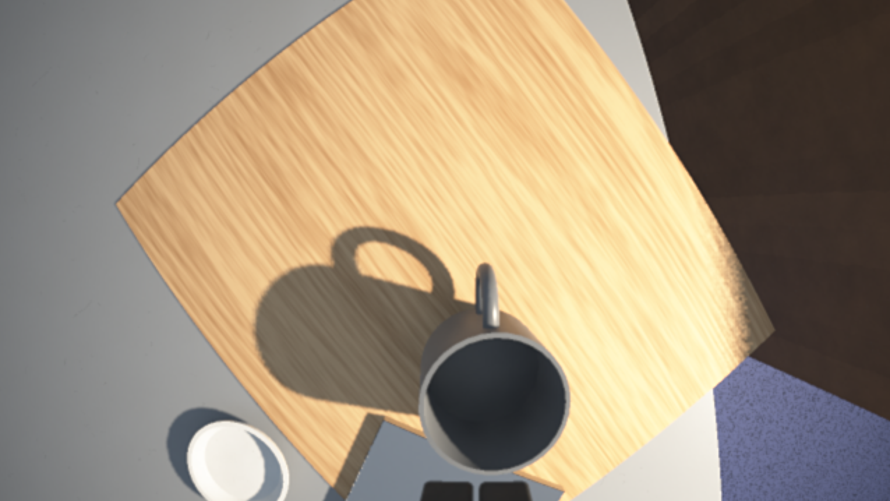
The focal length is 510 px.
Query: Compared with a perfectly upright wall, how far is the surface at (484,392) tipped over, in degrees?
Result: approx. 90°
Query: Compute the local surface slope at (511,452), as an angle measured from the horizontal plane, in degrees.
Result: approx. 90°
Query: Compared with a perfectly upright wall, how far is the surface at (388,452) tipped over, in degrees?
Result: approx. 90°
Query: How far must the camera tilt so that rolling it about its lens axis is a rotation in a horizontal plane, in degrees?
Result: approx. 4°
